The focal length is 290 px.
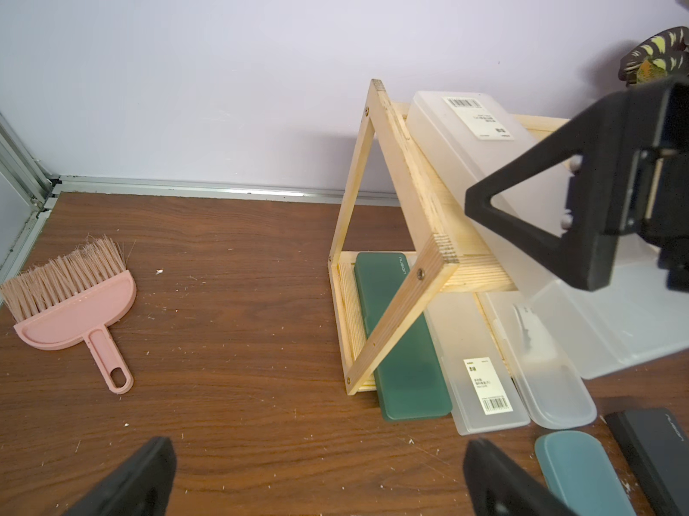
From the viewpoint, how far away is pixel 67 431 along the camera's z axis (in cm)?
25.0

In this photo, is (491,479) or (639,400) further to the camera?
(639,400)

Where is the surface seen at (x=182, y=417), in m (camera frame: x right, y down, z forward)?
(-0.167, 0.154, 0.278)

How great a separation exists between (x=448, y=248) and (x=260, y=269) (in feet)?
0.993

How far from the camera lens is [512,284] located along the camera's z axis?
177 mm

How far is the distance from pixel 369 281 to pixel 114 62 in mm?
403

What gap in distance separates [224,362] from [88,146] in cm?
37.5

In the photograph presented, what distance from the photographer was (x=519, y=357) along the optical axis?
362 millimetres

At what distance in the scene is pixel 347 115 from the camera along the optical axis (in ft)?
1.450

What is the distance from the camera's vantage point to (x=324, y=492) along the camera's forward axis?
271 mm

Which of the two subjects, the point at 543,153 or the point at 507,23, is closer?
the point at 543,153

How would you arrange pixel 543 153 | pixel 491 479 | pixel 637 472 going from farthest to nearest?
1. pixel 637 472
2. pixel 543 153
3. pixel 491 479

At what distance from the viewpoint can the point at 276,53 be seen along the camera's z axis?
36.8cm

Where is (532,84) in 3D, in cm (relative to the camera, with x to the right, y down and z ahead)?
(26.6, -23.1, 45.4)

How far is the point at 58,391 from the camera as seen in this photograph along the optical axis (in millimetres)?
267

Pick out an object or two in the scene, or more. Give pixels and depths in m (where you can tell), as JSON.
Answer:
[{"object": "clear rounded case", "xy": [551, 385]}, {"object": "teal case", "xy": [577, 473], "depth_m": 0.321}, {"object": "black case", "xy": [667, 456]}, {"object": "pink brush", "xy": [76, 308], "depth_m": 0.309}, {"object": "table", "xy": [241, 312], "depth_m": 0.358}, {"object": "dark green case", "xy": [415, 379], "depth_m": 0.309}]

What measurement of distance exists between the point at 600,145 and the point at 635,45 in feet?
1.632

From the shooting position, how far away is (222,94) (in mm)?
394
